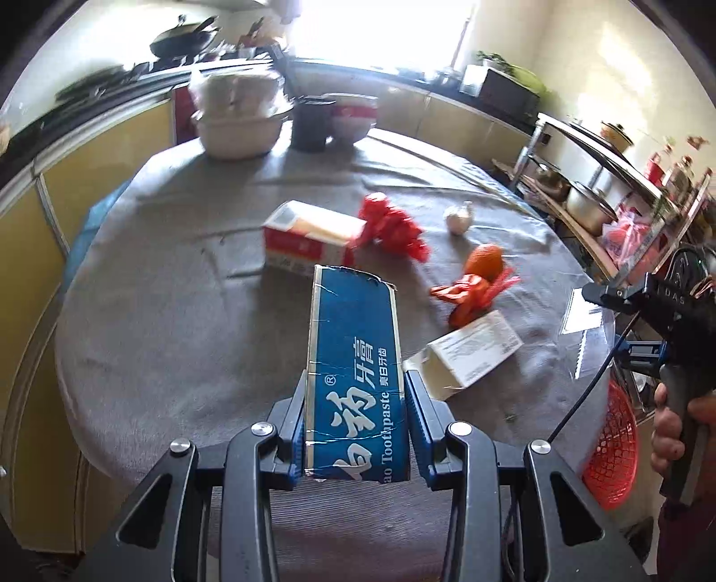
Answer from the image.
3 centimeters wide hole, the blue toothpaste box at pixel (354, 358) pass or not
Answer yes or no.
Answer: No
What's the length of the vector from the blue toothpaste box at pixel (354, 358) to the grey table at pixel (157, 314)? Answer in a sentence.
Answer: A straight line from the blue toothpaste box at pixel (354, 358) to the grey table at pixel (157, 314) would be 19.0 centimeters long.
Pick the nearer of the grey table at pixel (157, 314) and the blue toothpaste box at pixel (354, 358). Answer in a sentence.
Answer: Between the blue toothpaste box at pixel (354, 358) and the grey table at pixel (157, 314), the nearer to the camera turns out to be the blue toothpaste box.
